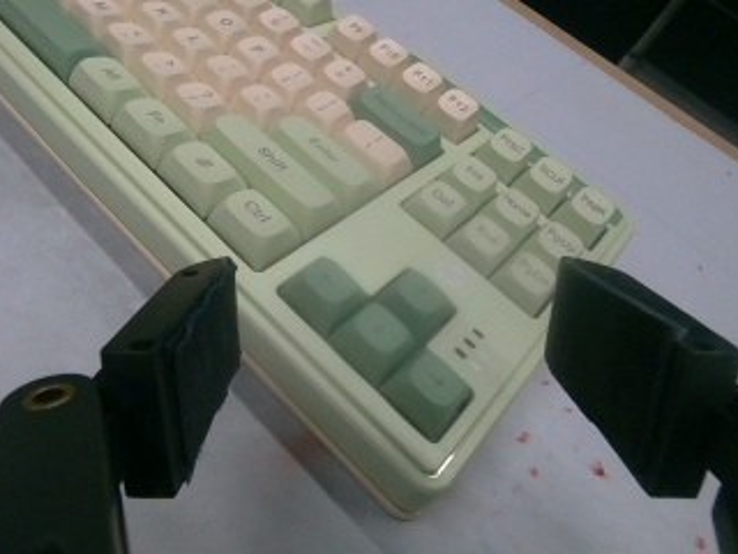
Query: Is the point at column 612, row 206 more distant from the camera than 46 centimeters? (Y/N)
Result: N
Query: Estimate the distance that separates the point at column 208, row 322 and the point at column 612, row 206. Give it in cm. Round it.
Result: approx. 16 centimeters
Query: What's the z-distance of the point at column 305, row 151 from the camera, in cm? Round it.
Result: approx. 16 centimeters
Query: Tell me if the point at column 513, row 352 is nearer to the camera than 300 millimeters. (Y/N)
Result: Y
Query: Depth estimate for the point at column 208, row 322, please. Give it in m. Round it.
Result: approx. 0.08 meters
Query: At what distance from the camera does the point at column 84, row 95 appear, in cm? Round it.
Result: approx. 16 centimeters
